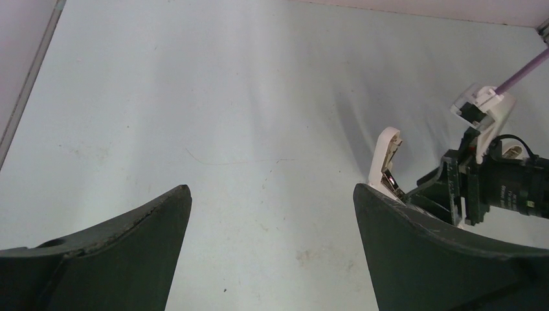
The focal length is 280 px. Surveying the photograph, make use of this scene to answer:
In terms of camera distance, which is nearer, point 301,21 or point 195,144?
point 195,144

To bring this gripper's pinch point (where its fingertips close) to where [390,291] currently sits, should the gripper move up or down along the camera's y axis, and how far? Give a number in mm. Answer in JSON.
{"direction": "down", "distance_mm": 33}

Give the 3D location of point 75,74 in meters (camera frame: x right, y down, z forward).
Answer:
(-0.319, -0.130, 0.437)

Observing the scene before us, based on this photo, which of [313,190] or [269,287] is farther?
[313,190]

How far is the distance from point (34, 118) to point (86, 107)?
0.066 metres

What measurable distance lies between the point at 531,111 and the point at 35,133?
0.905m

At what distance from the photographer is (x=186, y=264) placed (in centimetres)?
34.5

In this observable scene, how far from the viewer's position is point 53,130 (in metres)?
0.391

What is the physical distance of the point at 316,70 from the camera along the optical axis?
0.529 m

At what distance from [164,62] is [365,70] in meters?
0.377

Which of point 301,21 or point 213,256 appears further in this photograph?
point 301,21

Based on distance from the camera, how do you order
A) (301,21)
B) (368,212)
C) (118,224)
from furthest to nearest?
1. (301,21)
2. (368,212)
3. (118,224)

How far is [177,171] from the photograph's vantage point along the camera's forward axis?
39.5cm

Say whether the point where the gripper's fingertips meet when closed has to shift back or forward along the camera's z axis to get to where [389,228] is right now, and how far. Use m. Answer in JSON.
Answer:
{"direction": "back", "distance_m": 0.046}

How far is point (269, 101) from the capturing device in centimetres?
47.7

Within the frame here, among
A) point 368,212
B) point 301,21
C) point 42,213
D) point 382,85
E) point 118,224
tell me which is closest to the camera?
point 118,224

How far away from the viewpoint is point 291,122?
1.531ft

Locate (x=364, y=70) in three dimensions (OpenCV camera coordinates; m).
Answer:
(0.176, -0.171, 0.552)

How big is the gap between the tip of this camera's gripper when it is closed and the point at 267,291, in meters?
0.250

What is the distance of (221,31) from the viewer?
53.1 cm

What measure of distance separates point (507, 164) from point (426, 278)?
295 millimetres

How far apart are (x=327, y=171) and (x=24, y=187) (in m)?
0.412

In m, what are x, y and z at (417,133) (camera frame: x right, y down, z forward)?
(0.257, -0.042, 0.504)

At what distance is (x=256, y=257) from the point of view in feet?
1.193

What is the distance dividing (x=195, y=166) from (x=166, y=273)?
0.300m

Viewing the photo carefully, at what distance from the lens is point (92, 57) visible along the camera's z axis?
0.456 metres

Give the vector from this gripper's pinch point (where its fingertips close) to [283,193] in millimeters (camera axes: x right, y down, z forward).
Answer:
(13, 37, 259)
